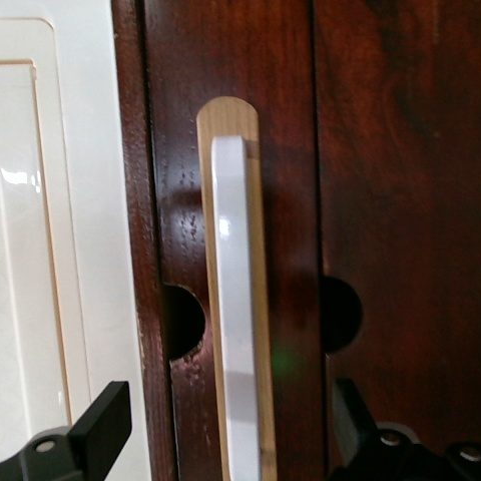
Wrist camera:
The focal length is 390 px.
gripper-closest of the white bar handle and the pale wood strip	the white bar handle
